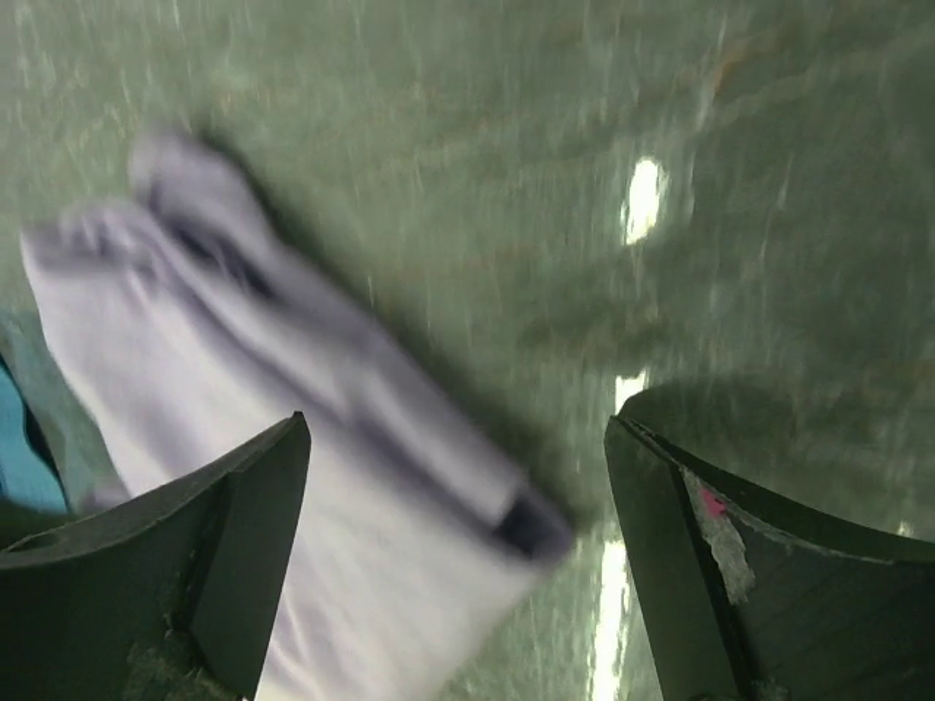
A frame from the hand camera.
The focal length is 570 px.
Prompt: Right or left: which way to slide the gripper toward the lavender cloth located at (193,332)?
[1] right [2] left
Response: 2

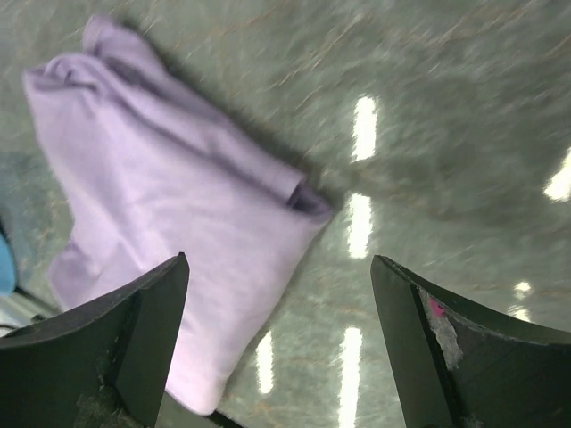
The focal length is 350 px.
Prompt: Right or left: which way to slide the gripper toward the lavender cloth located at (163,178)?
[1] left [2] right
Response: 1

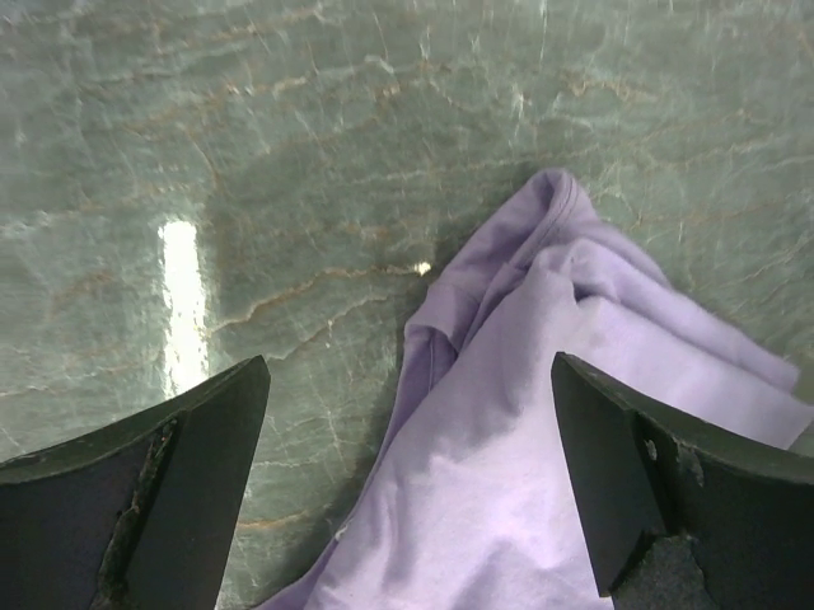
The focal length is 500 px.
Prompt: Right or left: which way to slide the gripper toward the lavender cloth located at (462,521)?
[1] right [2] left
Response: 1

